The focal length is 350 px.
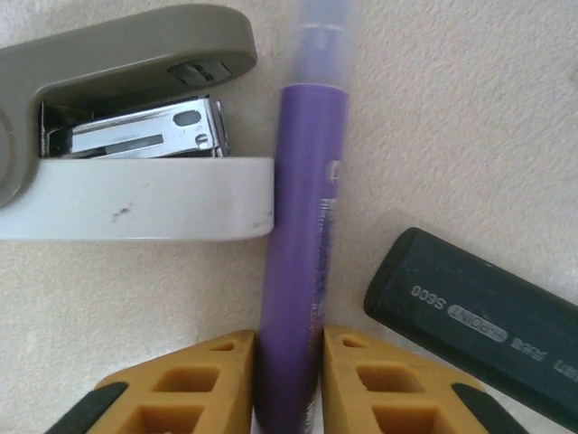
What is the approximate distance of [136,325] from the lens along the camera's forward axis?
0.092 metres

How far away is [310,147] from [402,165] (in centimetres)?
2.6

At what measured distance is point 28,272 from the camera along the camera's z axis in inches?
3.58

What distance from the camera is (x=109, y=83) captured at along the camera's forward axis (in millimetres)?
63

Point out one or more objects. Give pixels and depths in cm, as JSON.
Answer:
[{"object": "beige-and-white stapler", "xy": [126, 181], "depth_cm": 6.1}, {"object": "dark marker", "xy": [479, 317], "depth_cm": 7.8}, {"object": "purple pen", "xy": [307, 199], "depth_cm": 7.3}]

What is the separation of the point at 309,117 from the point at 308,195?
16mm

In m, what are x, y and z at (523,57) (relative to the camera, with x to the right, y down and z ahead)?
(0.053, -0.036, 0.079)

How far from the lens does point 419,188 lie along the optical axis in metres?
0.085

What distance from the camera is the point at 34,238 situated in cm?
6.2

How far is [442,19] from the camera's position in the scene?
0.258 feet

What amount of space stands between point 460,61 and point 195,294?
0.278 feet

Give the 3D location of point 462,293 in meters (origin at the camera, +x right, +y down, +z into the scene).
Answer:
(0.038, 0.017, 0.078)

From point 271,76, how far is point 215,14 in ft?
0.072

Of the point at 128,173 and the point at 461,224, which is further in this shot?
the point at 461,224

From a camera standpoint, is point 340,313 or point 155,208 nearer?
point 155,208

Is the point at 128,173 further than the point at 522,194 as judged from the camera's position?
No

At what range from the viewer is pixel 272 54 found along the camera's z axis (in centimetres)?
8.1

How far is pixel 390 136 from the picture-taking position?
0.272 ft
